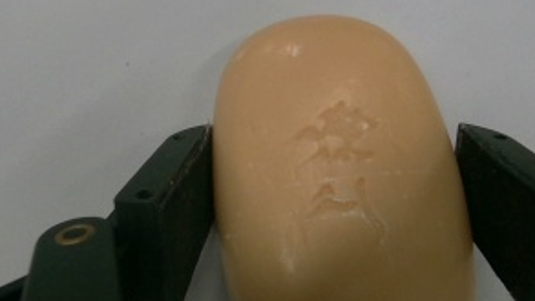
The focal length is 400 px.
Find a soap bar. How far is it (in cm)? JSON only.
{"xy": [344, 216], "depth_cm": 7.3}
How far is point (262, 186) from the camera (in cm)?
7.7
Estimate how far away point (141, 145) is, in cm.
11.2
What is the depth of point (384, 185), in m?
0.08
